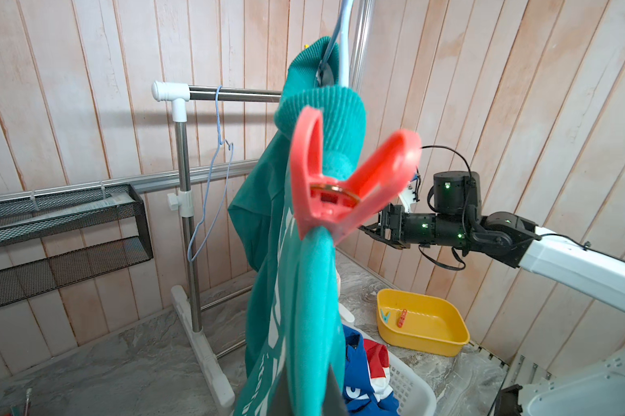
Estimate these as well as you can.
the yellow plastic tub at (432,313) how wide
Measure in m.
0.170
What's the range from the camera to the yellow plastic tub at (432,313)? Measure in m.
0.841
